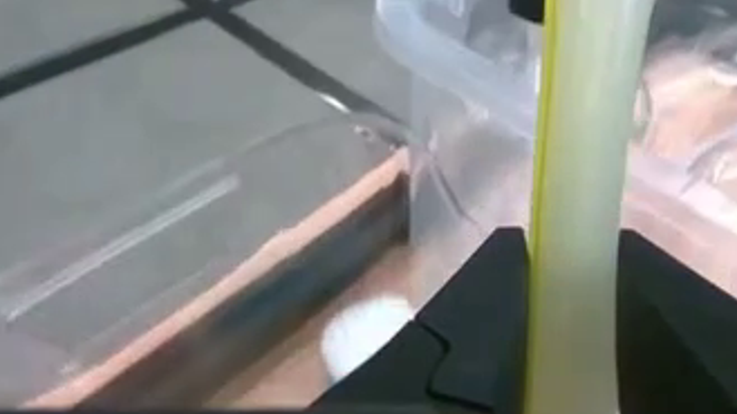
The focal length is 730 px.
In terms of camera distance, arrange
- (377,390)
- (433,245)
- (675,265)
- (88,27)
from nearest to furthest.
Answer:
(377,390), (675,265), (433,245), (88,27)

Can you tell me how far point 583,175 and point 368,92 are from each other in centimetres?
177.4

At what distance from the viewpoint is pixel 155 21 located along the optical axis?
2072 mm

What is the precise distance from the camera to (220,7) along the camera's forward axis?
2.11m

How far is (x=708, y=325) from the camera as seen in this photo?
0.229 ft

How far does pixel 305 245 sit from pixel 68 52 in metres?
1.85

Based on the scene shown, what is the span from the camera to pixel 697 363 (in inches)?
2.50

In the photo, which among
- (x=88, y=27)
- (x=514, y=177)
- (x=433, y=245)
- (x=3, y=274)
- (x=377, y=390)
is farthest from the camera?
(x=88, y=27)

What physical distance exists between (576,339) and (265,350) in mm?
215

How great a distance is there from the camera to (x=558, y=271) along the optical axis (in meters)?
0.10

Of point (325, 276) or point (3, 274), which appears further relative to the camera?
point (3, 274)

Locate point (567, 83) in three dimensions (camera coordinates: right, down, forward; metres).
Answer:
(0.026, -0.016, 0.091)

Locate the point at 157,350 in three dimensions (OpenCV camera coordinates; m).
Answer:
(-0.072, 0.050, 0.278)

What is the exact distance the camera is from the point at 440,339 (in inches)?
2.83

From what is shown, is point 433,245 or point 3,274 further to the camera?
point 3,274

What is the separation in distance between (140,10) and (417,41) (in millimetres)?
2061

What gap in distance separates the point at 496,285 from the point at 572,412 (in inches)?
1.10

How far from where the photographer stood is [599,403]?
9.9cm

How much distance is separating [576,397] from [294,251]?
21.9cm

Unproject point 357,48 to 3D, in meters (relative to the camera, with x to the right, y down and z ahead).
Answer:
(-0.025, -0.433, 1.980)

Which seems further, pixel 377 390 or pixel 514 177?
pixel 514 177

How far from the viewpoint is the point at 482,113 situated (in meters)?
0.21

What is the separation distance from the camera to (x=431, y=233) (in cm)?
27.4
